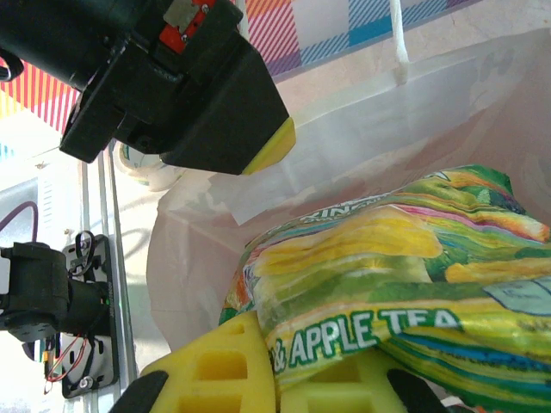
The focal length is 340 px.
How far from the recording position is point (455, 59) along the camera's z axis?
18.2 cm

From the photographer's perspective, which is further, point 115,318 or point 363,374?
point 115,318

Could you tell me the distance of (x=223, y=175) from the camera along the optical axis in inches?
7.42

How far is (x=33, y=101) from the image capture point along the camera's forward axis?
510 millimetres

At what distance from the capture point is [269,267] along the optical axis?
86 millimetres

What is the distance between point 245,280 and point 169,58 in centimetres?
6.9

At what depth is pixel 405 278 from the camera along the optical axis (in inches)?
2.65

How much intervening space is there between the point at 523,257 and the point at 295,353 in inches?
2.13

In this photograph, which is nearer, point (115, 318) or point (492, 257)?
point (492, 257)

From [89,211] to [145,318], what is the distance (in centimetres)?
19.8

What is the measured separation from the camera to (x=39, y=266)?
33.2 centimetres

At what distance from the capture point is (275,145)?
0.513 ft

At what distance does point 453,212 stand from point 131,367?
42.7 centimetres

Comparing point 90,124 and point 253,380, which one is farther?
point 90,124

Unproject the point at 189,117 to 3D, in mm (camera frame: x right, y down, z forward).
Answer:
(-33, -36, 136)

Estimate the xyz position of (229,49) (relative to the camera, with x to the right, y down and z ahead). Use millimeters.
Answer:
(-15, -58, 124)

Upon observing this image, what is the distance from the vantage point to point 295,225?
0.341ft
